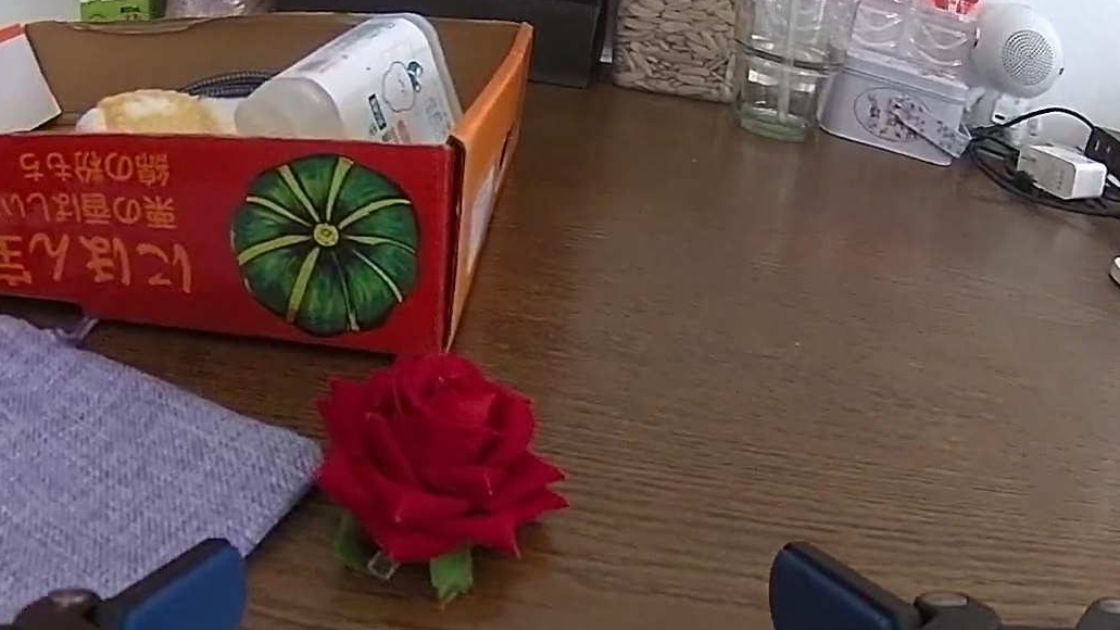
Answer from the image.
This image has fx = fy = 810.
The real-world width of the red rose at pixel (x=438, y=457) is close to 0.052 meters.
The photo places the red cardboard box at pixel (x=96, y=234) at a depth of 0.241 meters.
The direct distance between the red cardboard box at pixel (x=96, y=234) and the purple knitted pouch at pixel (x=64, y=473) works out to 0.084 meters.
